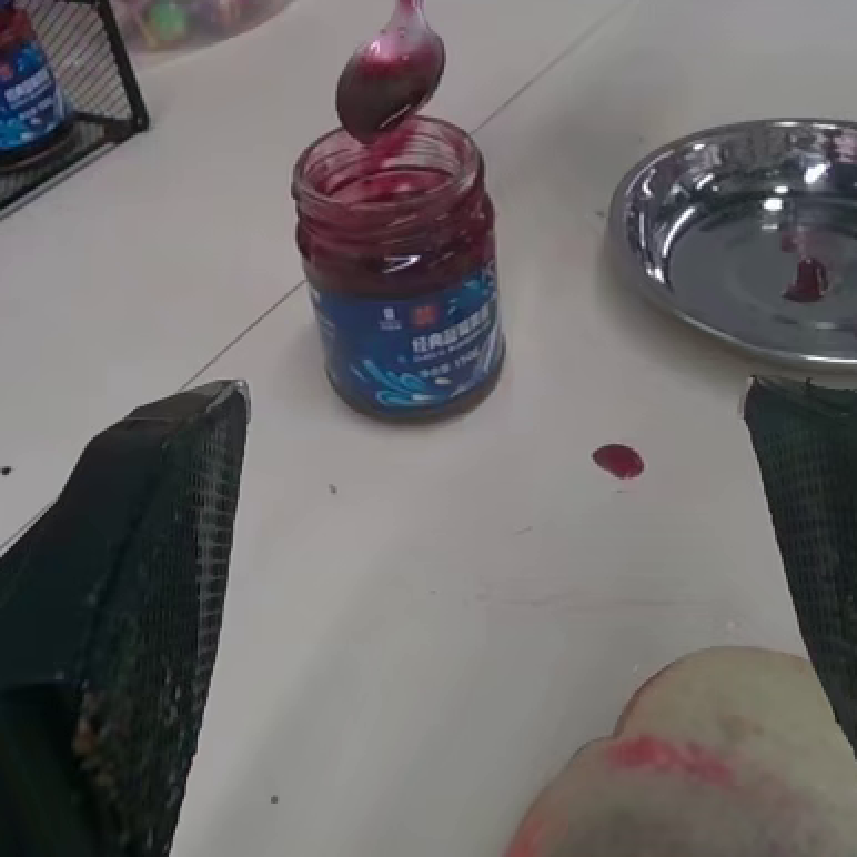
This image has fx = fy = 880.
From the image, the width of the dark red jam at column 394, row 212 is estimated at 53 mm.
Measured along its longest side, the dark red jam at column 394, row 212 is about 85 mm.
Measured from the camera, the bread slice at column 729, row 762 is 177 mm away.
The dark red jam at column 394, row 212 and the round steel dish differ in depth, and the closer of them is the dark red jam.
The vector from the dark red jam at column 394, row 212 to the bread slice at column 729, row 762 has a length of 147 mm.
